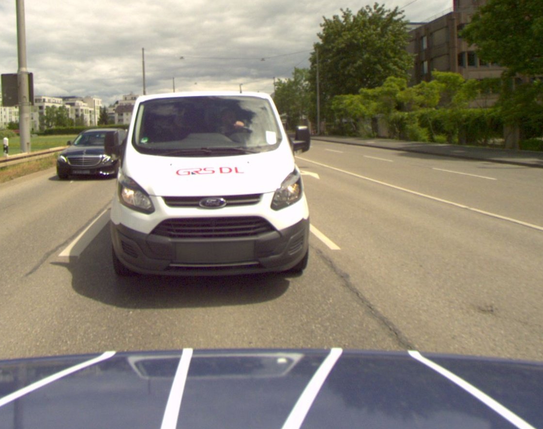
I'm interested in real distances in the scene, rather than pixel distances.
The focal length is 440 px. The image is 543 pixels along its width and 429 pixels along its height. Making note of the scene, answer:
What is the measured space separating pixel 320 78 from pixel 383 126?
1096cm

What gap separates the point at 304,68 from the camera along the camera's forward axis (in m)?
68.9

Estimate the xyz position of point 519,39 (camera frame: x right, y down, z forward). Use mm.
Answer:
(10685, -7779, 20651)

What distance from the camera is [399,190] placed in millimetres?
11562

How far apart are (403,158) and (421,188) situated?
9.89 m

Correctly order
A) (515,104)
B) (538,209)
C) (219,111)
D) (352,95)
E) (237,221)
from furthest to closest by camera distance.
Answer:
(352,95) → (515,104) → (538,209) → (219,111) → (237,221)

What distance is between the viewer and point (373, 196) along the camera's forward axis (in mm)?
10563

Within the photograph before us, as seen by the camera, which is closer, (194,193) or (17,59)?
(194,193)

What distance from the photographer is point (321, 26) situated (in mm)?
50871

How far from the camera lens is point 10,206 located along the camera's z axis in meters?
8.79

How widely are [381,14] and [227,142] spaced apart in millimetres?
49990

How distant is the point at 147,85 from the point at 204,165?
152 ft

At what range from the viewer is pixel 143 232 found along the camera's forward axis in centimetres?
380

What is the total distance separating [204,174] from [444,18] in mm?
54505

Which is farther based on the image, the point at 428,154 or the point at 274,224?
the point at 428,154

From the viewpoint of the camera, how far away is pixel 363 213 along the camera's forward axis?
8683 millimetres

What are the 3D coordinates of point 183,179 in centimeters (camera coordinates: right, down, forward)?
(-84, -32, 409)

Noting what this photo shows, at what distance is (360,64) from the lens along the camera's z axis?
149 feet

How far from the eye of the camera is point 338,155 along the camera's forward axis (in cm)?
2311

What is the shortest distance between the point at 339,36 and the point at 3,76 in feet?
134

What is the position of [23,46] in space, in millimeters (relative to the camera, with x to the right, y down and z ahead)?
(-8915, -5914, 13805)

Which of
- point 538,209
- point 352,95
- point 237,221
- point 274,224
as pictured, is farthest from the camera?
point 352,95

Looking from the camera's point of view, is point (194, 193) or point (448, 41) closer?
point (194, 193)
